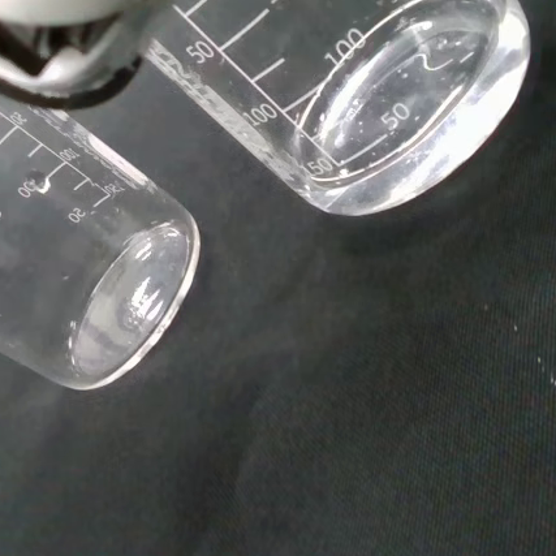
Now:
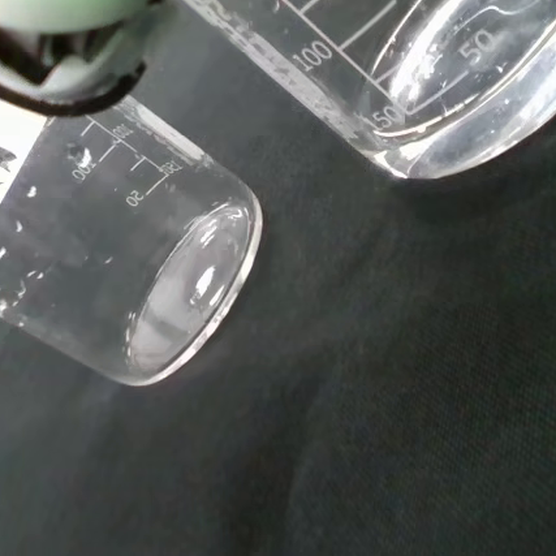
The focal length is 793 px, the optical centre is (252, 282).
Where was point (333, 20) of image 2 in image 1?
[279, 88]
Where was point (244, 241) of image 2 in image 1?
[183, 260]
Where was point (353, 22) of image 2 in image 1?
[295, 91]
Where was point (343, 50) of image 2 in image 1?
[285, 112]
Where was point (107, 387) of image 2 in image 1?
[50, 390]
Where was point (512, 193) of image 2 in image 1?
[420, 233]
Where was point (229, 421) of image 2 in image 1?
[177, 421]
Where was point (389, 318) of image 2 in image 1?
[319, 334]
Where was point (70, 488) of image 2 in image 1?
[19, 485]
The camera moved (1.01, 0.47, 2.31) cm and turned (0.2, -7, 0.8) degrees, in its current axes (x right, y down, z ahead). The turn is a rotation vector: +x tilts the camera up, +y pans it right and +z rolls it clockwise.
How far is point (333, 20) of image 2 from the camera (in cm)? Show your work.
In image 1: (279, 88)
Lens distortion: small
Without the rotation = (279, 88) rotated by (-0.2, 7, -0.8) degrees = (374, 88)
Shift in y = 88 - 20 = 68 px
Pixels from centre = 88 - 282 = -194 px
Depth = (focal length * move down - pixels from centre * move ahead) / shift = (793 * 0.47 - (-194) * 2.31) / 68 = (372.71 - (-448.14)) / 68 = 820.85 / 68 = 12.1 cm
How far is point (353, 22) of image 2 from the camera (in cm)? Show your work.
In image 1: (295, 91)
Lens distortion: small
Without the rotation = (295, 91) rotated by (-0.2, 7, -0.8) degrees = (391, 90)
Shift in y = 90 - 22 = 68 px
Pixels from centre = 90 - 282 = -192 px
Depth = (focal length * move down - pixels from centre * move ahead) / shift = (793 * 0.47 - (-192) * 2.31) / 68 = (372.71 - (-443.52)) / 68 = 816.23 / 68 = 12.0 cm
